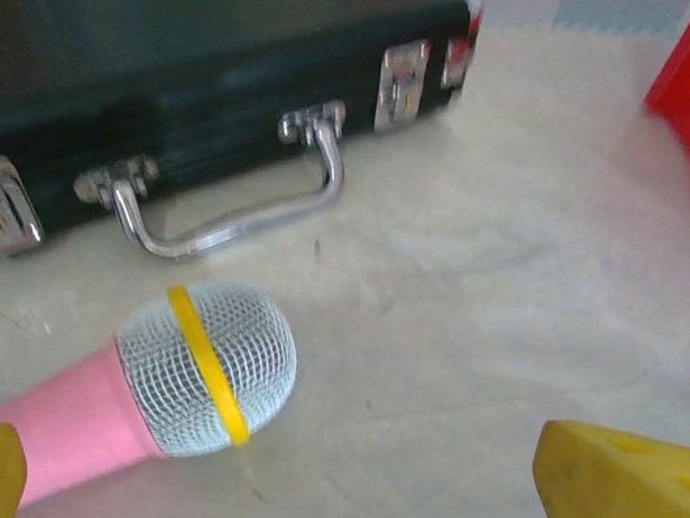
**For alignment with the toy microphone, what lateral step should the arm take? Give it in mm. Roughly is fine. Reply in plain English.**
From here, 19 millimeters to the left.

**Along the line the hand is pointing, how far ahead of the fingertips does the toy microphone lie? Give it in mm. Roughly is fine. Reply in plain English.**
Approximately 42 millimeters.

